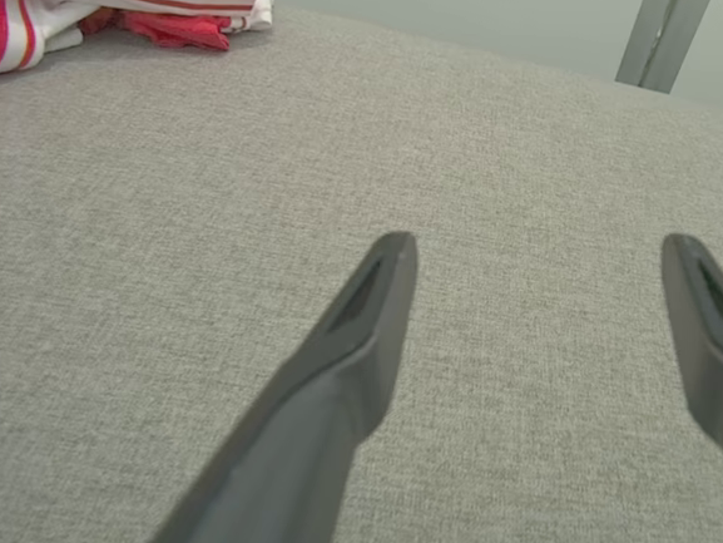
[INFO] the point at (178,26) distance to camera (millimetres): 345
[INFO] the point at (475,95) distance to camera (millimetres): 353
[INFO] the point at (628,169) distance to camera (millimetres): 304
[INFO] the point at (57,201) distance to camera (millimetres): 258
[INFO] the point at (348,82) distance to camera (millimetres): 347
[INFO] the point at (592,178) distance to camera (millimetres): 295
